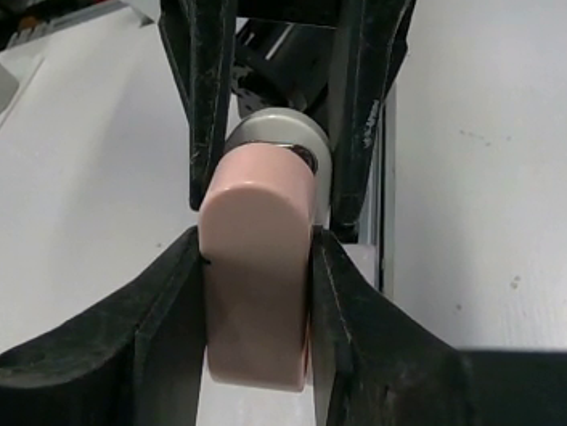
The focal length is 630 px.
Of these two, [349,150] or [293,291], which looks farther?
[349,150]

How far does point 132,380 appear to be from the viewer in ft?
0.24

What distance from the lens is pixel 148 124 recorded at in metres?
0.68

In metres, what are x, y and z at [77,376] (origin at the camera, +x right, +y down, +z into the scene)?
(-0.020, 0.016, 0.063)

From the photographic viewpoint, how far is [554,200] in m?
0.43

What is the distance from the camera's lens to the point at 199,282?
4.85 inches

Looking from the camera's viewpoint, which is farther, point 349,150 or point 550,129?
point 550,129

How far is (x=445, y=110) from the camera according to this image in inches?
20.22

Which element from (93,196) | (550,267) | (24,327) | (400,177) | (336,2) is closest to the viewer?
(336,2)

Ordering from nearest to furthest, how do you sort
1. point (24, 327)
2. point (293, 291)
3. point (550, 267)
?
point (293, 291) → point (550, 267) → point (24, 327)

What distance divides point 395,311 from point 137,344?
38 millimetres

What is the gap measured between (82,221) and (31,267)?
69mm

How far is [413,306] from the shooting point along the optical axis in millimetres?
440

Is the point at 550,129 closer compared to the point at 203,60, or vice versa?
the point at 203,60

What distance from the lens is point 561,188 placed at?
1.424 ft

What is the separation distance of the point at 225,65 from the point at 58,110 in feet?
2.27

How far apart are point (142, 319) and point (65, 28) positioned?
2.949 feet

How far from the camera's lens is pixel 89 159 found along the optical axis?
2.277 feet

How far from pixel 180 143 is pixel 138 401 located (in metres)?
0.58

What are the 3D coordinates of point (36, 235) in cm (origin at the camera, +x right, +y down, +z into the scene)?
(-26.0, 2.3, 66.5)

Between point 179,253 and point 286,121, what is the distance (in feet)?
0.14

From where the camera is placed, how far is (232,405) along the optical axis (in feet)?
1.50

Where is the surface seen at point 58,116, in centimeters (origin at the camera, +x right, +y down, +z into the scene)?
(-27.8, -11.9, 77.1)
